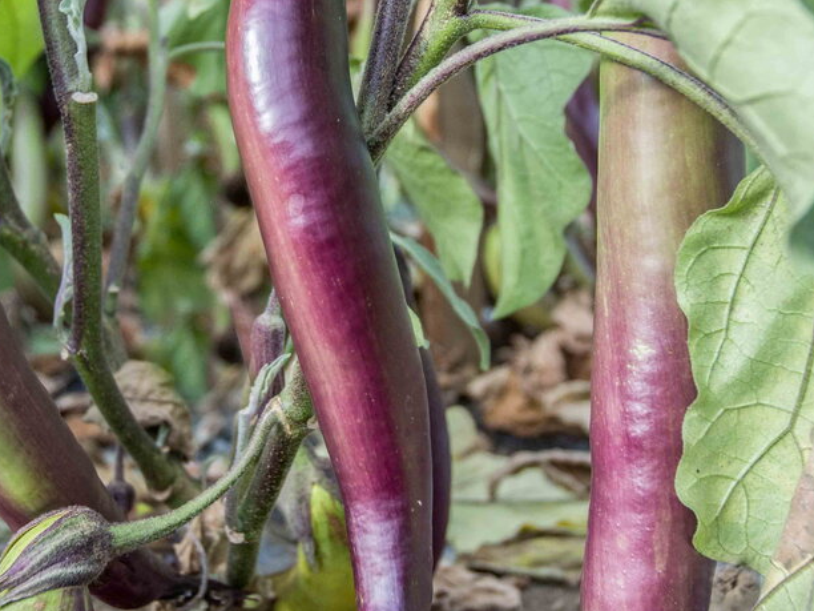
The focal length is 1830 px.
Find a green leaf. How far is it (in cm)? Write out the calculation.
Pixel: (748, 373)
Opposite edges: (744, 561), (760, 169)
Apparent size = √((760 - 744)² + (561 - 169)²) = 392 px
Real size ≈ 13.0 cm
Depth = focal length × real size / apparent size = 1830 × 13.0 / 392 = 60.7 cm
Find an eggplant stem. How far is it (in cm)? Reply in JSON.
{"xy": [88, 200], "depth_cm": 69.7}
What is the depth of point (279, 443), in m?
0.70
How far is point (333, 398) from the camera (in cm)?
60.6
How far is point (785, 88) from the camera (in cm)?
52.1
